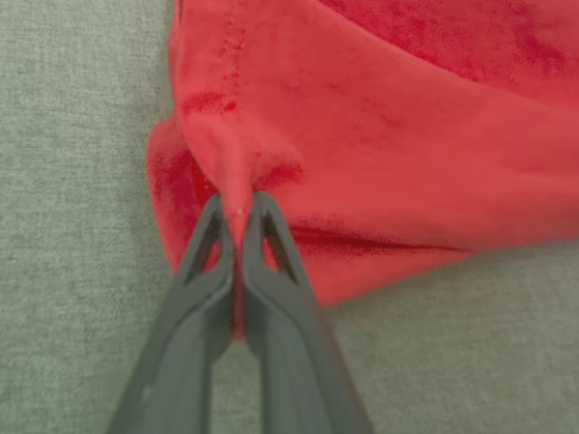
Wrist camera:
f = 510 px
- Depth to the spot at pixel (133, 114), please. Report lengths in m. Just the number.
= 0.156
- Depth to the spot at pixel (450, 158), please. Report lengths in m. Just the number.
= 0.181
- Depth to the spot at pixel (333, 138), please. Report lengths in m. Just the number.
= 0.167
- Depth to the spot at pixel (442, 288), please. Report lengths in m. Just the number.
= 0.168
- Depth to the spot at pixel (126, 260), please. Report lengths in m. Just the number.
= 0.131
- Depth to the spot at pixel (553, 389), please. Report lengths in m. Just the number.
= 0.167
